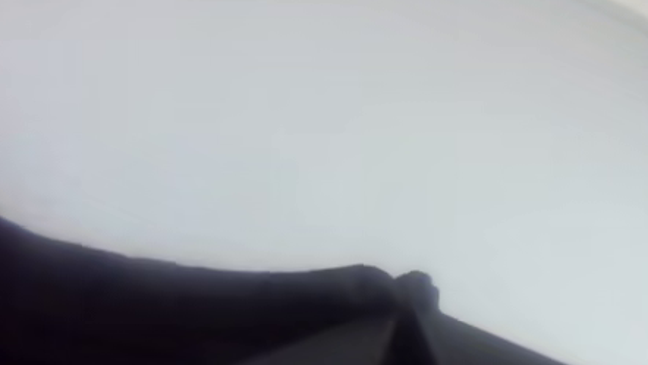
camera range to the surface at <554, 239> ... 455 mm
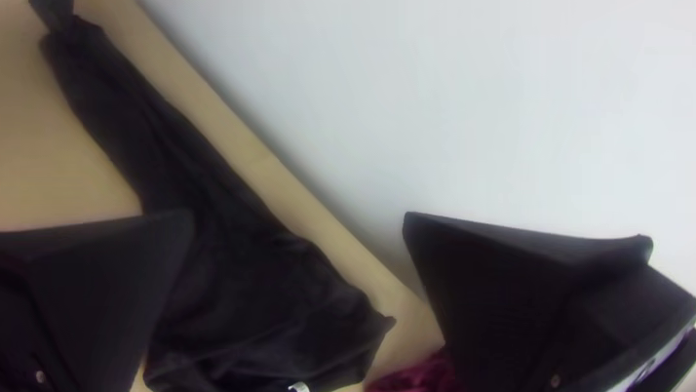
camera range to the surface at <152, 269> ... 77 mm
